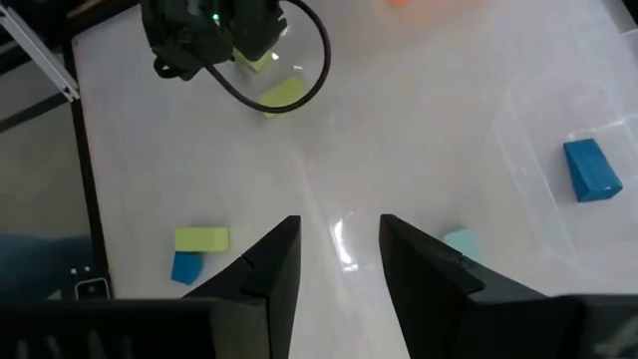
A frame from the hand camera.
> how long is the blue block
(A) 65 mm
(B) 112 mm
A
